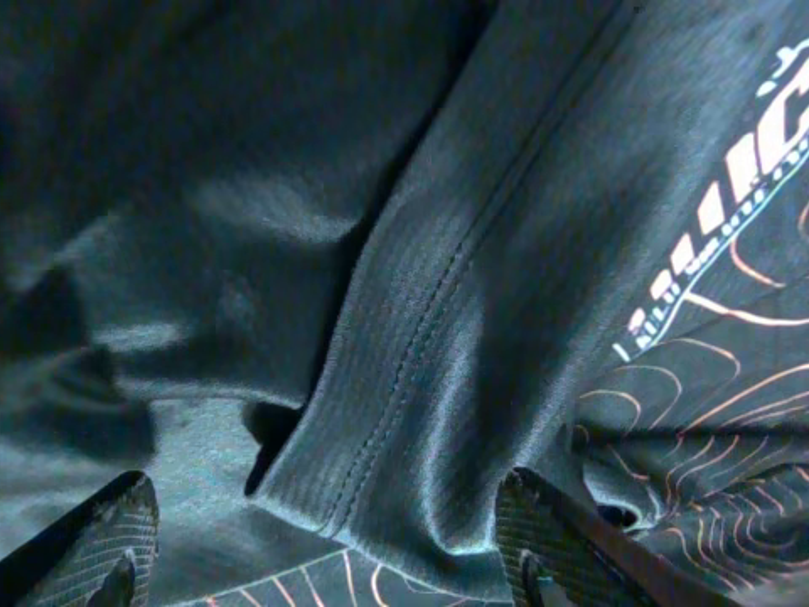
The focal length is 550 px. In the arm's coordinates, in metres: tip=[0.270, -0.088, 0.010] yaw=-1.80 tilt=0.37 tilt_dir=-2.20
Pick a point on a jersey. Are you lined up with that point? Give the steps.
Jersey: at (408, 339)
Spot straight below the gripper: (306, 459)
Error right in the picture ≈ 0.021 m
Error up in the picture ≈ 0.020 m
Picture right, in the arm's axes = (cos(yaw), sin(yaw)) = (cos(-1.80), sin(-1.80)) = (-0.227, -0.974)
Picture up, in the arm's axes = (-sin(yaw), cos(yaw)) = (0.974, -0.227)
Move = error right × picture right + error up × picture up = 0.021 × (-0.227, -0.974) + 0.020 × (0.974, -0.227) = (0.015, -0.025) m
Target = tip + move = (0.270, -0.088) + (0.015, -0.025) = (0.285, -0.113) m
Length of the move = √(0.015² + (-0.025)²) = 0.029 m
Lined up (within 0.02 m)? 0.029 ≥ 0.02, so no
